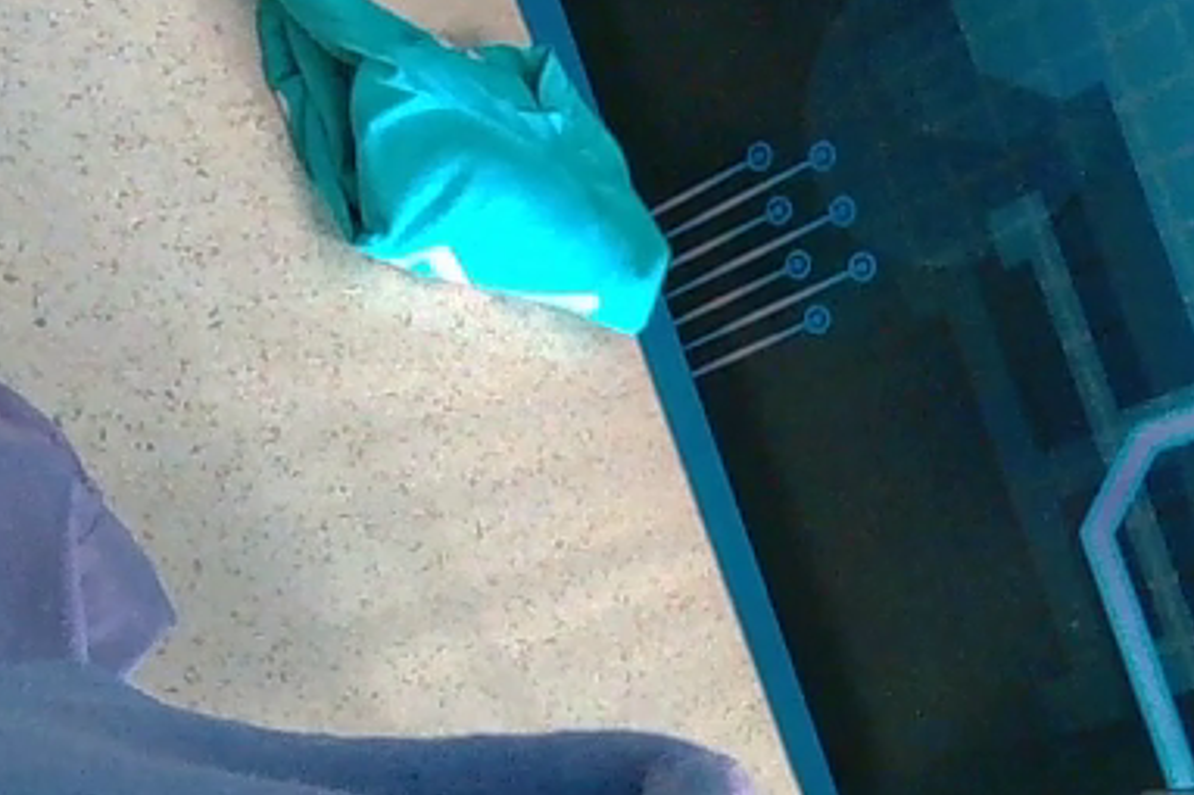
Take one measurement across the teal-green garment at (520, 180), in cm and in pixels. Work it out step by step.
True span ≈ 23.2 cm
Edges: (266, 66), (667, 246)
Apparent span = √((667 − 266)² + (246 − 66)²) = 440 px
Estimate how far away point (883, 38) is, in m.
0.71
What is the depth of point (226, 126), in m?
0.52
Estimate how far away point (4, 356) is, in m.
0.40
